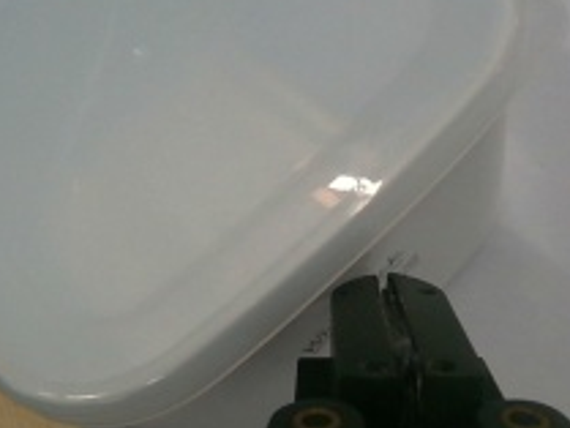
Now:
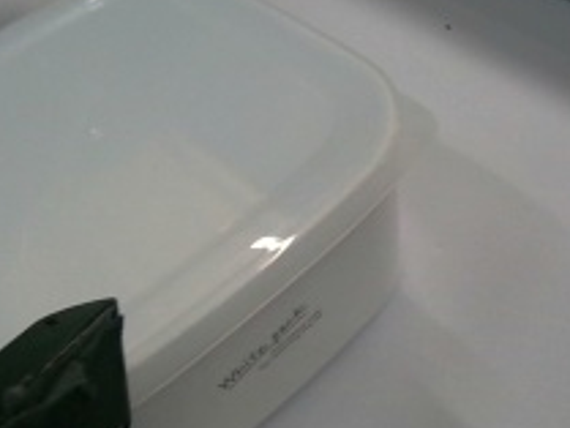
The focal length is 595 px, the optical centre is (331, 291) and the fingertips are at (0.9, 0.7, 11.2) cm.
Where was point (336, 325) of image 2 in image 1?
[435, 267]
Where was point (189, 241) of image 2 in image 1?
[260, 183]
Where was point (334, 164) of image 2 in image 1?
[434, 78]
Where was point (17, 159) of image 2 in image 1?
[56, 91]
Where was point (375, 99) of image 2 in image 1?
out of view
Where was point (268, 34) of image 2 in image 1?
out of view
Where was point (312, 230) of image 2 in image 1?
[410, 164]
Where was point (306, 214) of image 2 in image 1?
[402, 143]
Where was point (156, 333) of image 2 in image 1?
[232, 300]
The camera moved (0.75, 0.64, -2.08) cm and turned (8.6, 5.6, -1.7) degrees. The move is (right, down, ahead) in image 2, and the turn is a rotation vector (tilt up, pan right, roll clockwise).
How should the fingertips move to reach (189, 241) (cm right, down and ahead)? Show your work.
Same point in image 1: (260, 183)
Lens distortion: small
Without the rotation = (260, 183) rotated by (-8.6, -5.6, 1.7) degrees = (204, 270)
Disparity in y = 270 - 241 = 29 px
Pixels from centre = 270 - 291 = -21 px
Depth = (focal length * move down - pixels from centre * move ahead) / disparity = (595 * 0.64 - (-21) * (-2.08)) / 29 = (380.8 - 43.68) / 29 = 337.12 / 29 = 11.6 cm
Right of the camera = (x - centre x) * depth / focal length = (189 - 331) * 11.6 / 595 = -2.8 cm
Down from the camera = (y - centre y) * depth / focal length = (241 - 291) * 11.6 / 595 = -1.0 cm
From the fingertips = (right, down, depth) - fingertips = (-2.8, -1.0, 11.6) - (0.9, 0.7, 11.2) = (-3.7, -1.7, 0.4) cm
Between the fingers? maybe
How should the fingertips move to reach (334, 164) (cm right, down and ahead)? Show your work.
Same point in image 1: (434, 78)
Lens distortion: small
Without the rotation = (434, 78) rotated by (-8.6, -5.6, 1.7) degrees = (377, 178)
Disparity in x = 377 - 334 = 43 px
Pixels from centre = 377 - 331 = 46 px
Depth = (focal length * move right - pixels from centre * move ahead) / disparity = (595 * 0.75 - 46 * (-2.08)) / 43 = (446.25 - (-95.68)) / 43 = 541.93 / 43 = 12.6 cm
Right of the camera = (x - centre x) * depth / focal length = (334 - 331) * 12.6 / 595 = 0.1 cm
Down from the camera = (y - centre y) * depth / focal length = (164 - 291) * 12.6 / 595 = -2.7 cm
From the fingertips = (right, down, depth) - fingertips = (0.1, -2.7, 12.6) - (0.9, 0.7, 11.2) = (-0.8, -3.4, 1.4) cm
Between the fingers? no
